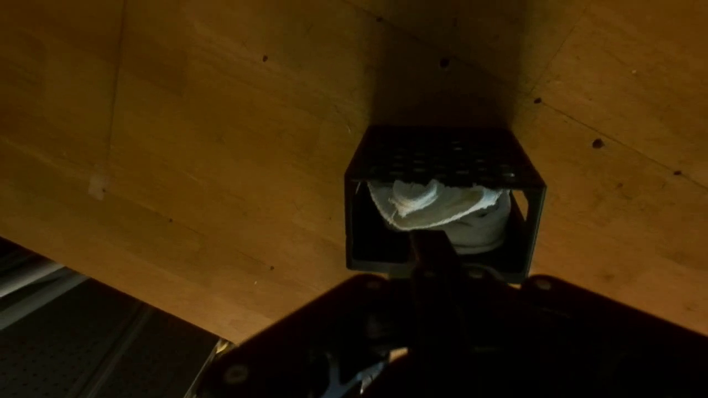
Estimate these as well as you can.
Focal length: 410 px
Is point (502, 174) or is point (75, 158) the farther one from the camera?
point (75, 158)

Check whether the distance from the camera to the white towel seen at (443, 213) exceeds 600 millimetres. (yes/no)
no

From the camera's point of view, is point (617, 41) more than 420 millimetres away? (yes/no)
no

the depth at point (278, 304)?
526 millimetres

What's the distance to point (203, 211) from the camera position?
479 millimetres

Range to point (407, 71)?
369 millimetres

